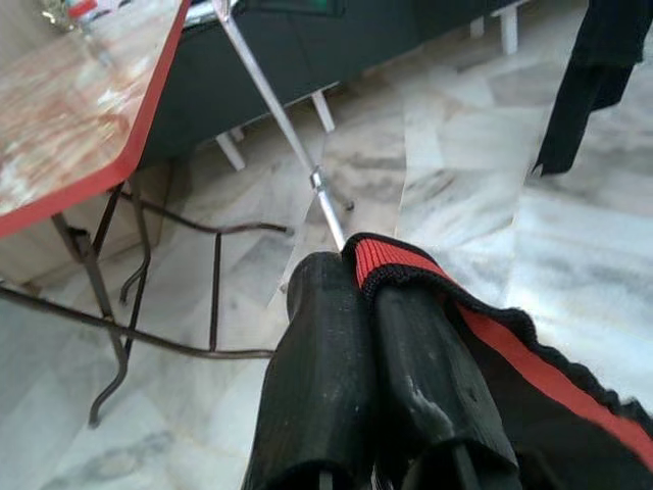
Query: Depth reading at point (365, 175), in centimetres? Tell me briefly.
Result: 135.3 centimeters, roughly.
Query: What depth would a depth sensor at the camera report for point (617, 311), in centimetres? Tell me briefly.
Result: Close to 81.1 centimeters.
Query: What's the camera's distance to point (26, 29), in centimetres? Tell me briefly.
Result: The camera is 127.2 centimeters from point (26, 29).
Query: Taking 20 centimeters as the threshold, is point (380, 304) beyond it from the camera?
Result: no
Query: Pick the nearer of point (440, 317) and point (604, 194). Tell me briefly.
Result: Point (440, 317) is nearer the lens.
